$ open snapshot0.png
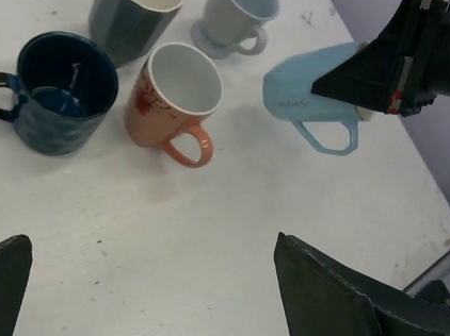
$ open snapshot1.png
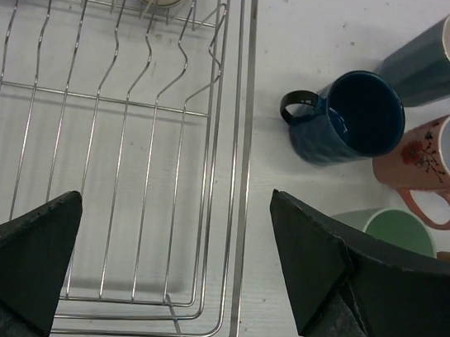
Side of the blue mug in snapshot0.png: left.
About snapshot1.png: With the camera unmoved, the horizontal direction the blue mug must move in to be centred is left.
